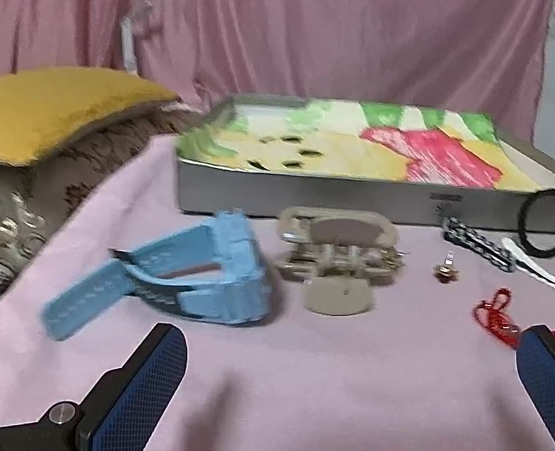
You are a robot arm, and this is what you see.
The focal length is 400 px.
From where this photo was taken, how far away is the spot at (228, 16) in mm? 1248
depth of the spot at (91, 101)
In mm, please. 595
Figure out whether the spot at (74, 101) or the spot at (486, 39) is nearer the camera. spot at (74, 101)
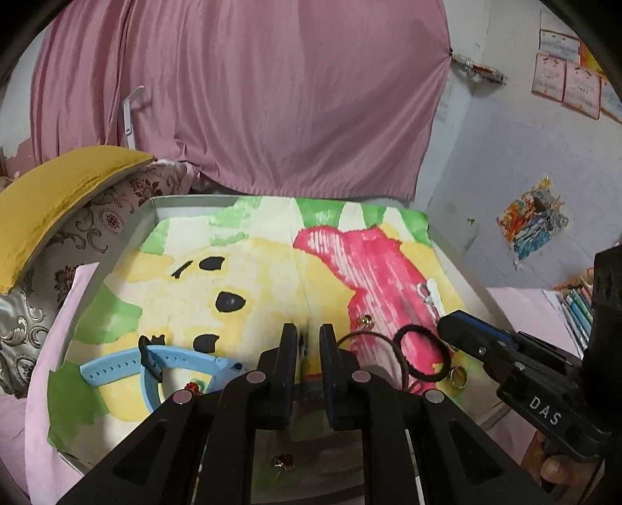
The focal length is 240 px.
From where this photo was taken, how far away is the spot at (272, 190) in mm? 1180
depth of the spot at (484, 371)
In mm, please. 161
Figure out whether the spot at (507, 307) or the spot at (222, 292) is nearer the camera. spot at (222, 292)
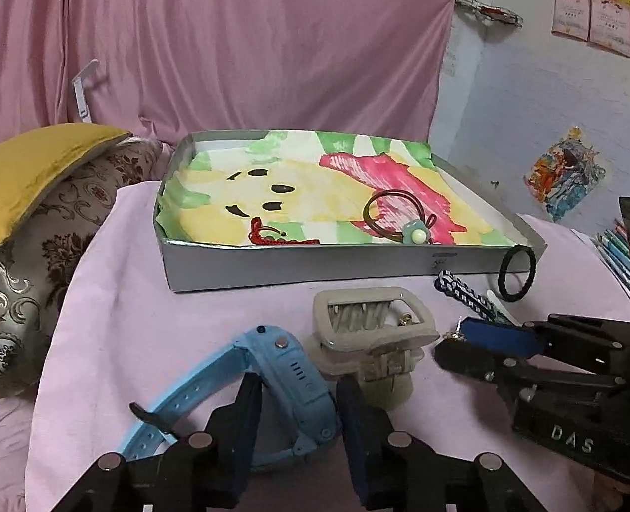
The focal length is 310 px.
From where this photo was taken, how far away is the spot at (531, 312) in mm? 222
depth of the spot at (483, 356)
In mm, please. 134
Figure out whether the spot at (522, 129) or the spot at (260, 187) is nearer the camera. spot at (260, 187)
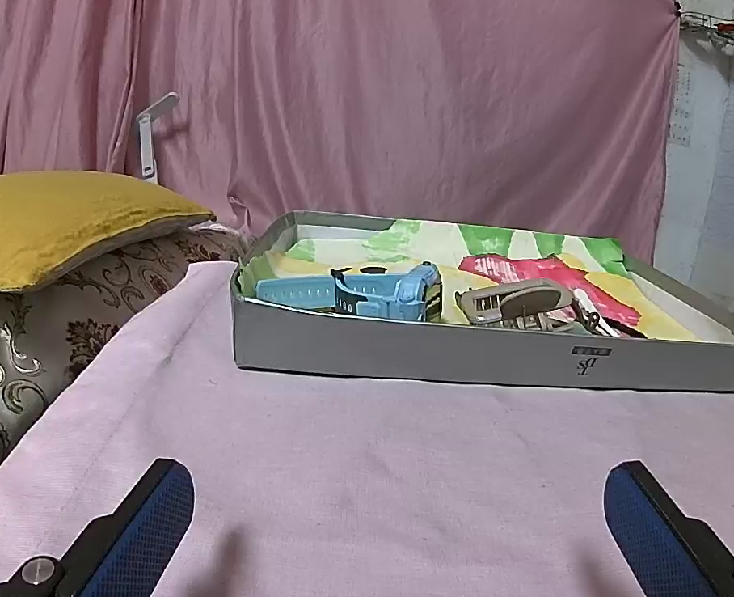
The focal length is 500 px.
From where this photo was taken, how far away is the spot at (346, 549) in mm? 139
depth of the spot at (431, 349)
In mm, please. 235
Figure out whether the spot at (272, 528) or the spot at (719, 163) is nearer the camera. spot at (272, 528)
